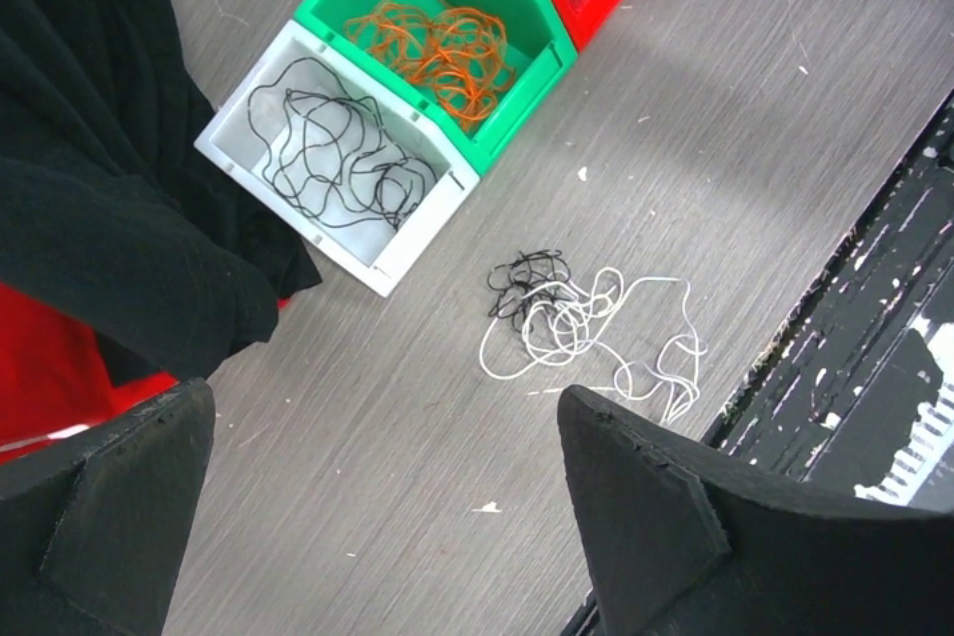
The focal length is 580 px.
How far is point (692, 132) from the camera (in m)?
0.456
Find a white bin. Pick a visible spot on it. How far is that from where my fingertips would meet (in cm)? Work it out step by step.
Where the fingertips would meet: at (383, 388), depth ≈ 14.9 cm
White bin: at (375, 250), depth ≈ 48.5 cm
Ahead = object depth - fingertip depth = 48.5 - 14.9 = 33.6 cm
Right of the fingertips ≈ -1.2 cm
Down from the fingertips ≈ -7.6 cm
Straight-line distance = sqrt(ahead^2 + right^2 + down^2) = sqrt(33.6^2 + (-1.2)^2 + (-7.6)^2) = 34.5 cm
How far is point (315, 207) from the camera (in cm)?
49.1
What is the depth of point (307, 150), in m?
0.487
